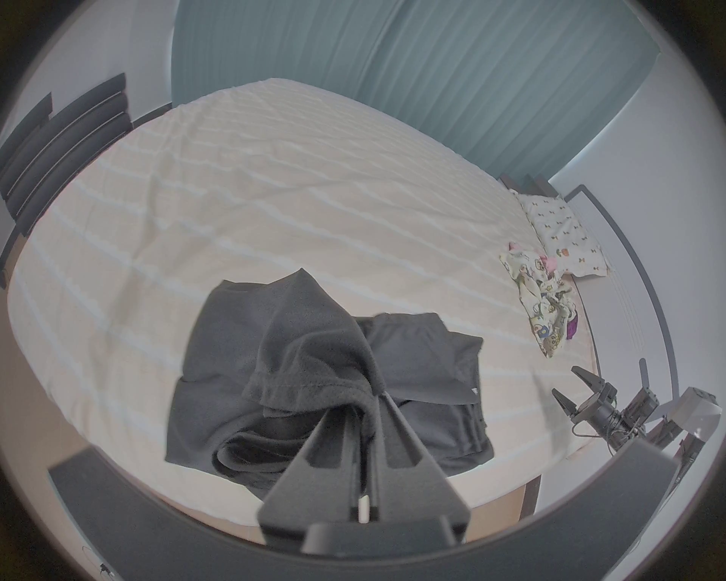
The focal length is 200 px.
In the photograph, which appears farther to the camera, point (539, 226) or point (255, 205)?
point (539, 226)

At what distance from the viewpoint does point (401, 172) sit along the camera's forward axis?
48.9 cm

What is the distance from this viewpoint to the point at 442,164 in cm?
69.0

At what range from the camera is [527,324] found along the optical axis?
0.41 meters

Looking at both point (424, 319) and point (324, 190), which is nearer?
point (424, 319)

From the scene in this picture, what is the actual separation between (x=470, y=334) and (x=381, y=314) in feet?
0.60

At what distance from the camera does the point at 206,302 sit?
18.2cm

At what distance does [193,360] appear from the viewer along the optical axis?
0.490 feet

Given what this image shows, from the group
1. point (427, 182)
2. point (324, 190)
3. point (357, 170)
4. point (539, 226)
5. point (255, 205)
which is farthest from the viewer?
point (539, 226)

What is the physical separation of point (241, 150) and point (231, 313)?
355 mm

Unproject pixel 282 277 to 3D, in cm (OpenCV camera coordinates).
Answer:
(-10.0, -1.7, 23.4)

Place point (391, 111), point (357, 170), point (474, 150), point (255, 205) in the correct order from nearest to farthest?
point (255, 205)
point (357, 170)
point (391, 111)
point (474, 150)

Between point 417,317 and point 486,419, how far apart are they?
21.1cm

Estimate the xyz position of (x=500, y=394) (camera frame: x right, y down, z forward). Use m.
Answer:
(0.249, 0.187, 0.282)

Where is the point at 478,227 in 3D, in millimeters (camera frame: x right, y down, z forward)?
(342, -187, 513)

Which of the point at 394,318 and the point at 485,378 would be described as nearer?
the point at 394,318

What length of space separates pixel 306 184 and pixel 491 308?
442 millimetres

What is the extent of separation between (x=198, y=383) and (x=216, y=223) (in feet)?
0.67

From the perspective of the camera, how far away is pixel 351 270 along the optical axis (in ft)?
0.91

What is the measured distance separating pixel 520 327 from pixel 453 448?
0.35m

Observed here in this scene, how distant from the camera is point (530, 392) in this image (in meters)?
0.31

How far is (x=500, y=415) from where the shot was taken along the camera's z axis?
26.1cm

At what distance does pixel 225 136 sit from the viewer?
0.32 m
